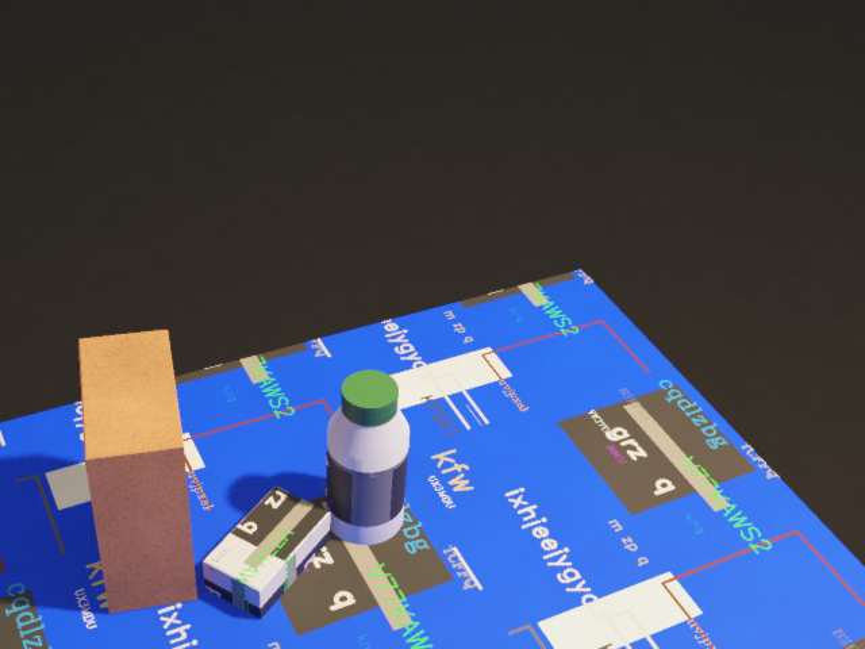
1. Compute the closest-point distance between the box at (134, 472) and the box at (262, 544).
0.5 cm
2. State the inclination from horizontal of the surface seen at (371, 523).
89 degrees
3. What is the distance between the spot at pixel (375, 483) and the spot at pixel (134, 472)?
13.5 cm
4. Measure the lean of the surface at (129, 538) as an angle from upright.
0 degrees
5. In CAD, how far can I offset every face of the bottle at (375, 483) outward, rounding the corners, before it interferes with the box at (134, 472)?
7.7 cm
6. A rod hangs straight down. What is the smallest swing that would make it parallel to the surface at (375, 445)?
25 degrees
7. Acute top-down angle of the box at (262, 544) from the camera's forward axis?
27 degrees
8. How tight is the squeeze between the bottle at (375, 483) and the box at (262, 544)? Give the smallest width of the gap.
0.5 cm
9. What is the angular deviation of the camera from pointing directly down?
51 degrees
